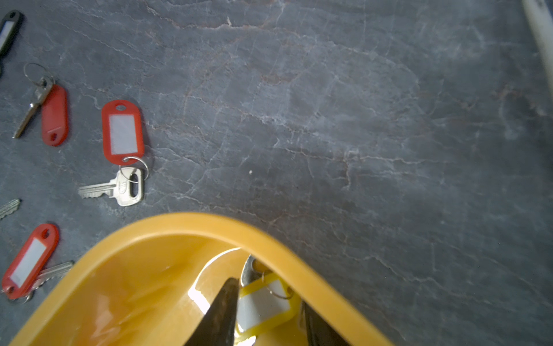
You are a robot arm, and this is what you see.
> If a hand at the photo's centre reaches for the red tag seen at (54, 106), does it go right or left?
Left
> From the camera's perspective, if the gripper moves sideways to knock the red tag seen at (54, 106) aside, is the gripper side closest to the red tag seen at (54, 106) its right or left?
Left
